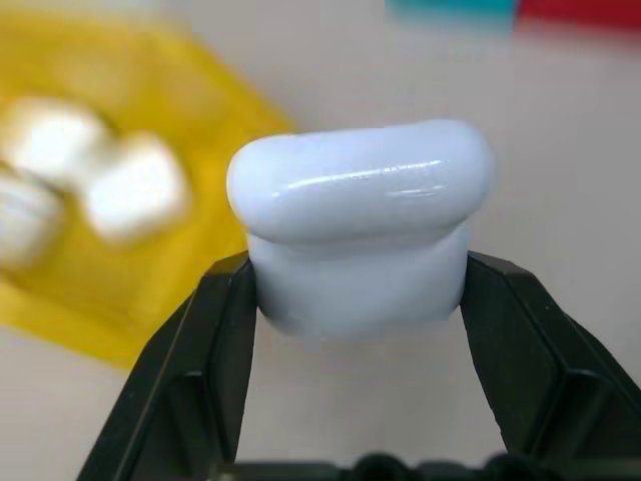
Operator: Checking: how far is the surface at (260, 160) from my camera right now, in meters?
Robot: 0.076 m
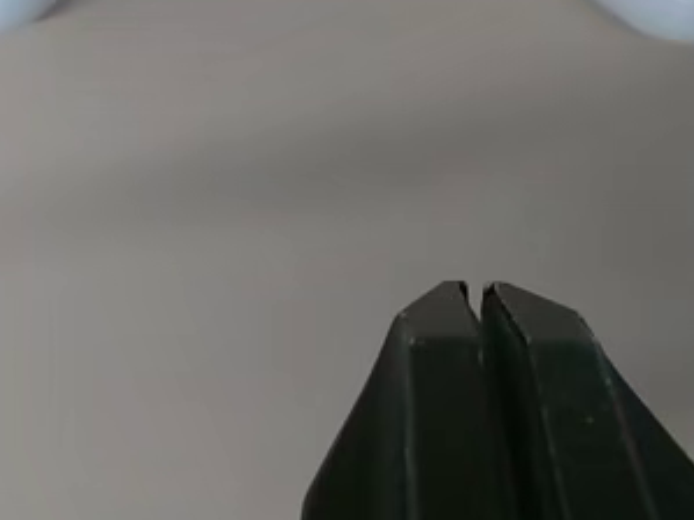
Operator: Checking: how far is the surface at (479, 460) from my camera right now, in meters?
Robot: 0.065 m
